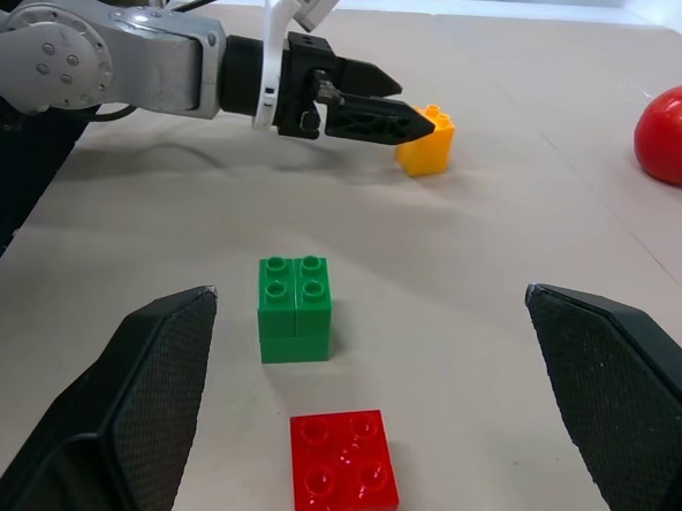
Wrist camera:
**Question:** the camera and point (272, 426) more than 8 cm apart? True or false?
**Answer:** true

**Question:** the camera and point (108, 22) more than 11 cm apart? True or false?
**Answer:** true

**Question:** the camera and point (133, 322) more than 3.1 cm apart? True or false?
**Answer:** true

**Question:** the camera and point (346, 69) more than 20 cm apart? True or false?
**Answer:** true

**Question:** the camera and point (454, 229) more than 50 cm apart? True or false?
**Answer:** false

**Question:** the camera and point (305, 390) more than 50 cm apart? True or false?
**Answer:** false

